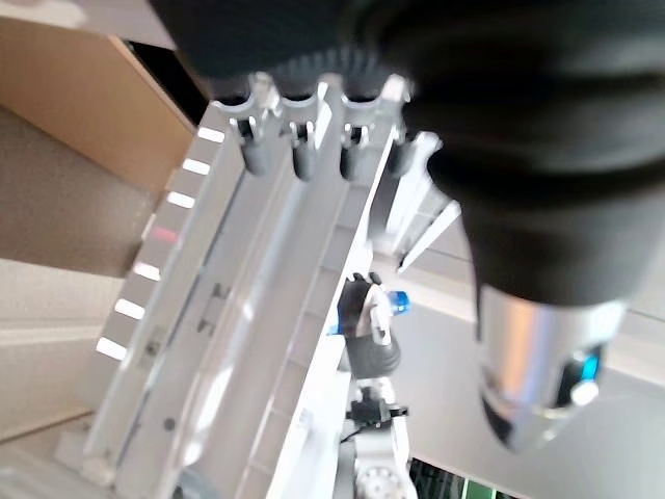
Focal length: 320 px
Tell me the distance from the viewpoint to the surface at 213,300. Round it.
Roughly 0.22 meters

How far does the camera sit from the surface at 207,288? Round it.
Roughly 0.22 meters

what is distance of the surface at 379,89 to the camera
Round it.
Roughly 0.12 meters

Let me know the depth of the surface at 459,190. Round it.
Roughly 0.07 meters

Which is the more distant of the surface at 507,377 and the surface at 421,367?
The surface at 421,367

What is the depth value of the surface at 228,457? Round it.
Roughly 0.19 meters

